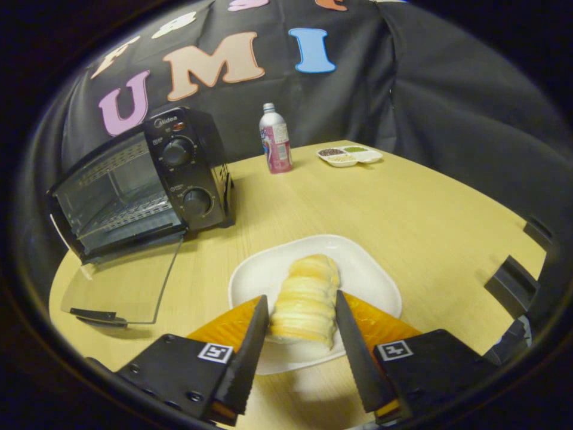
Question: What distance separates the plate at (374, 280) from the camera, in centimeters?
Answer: 15.7

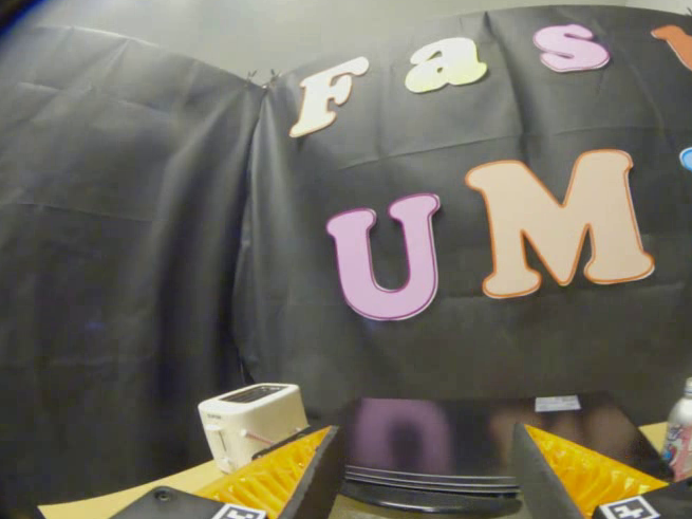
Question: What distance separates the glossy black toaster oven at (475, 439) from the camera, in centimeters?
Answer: 25.2

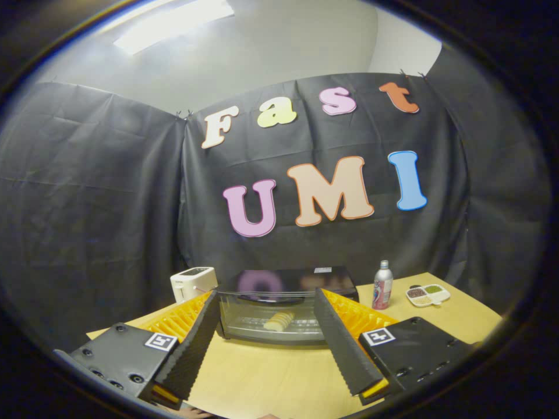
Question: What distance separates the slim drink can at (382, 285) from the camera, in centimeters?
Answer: 49.7

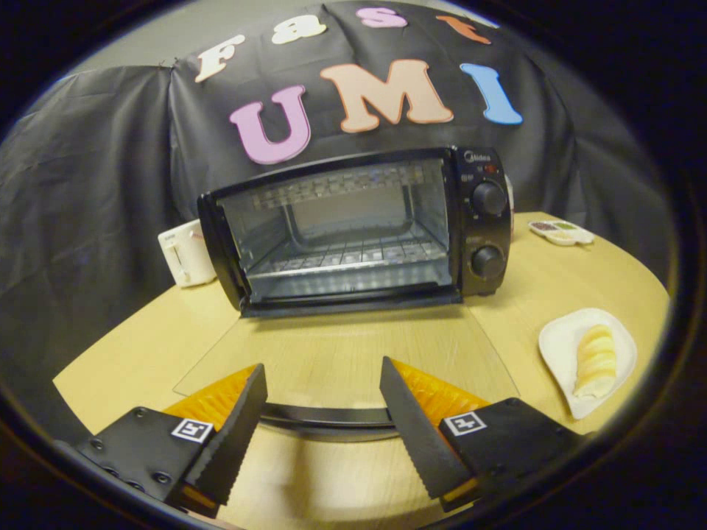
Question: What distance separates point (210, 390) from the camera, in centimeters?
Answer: 9.1

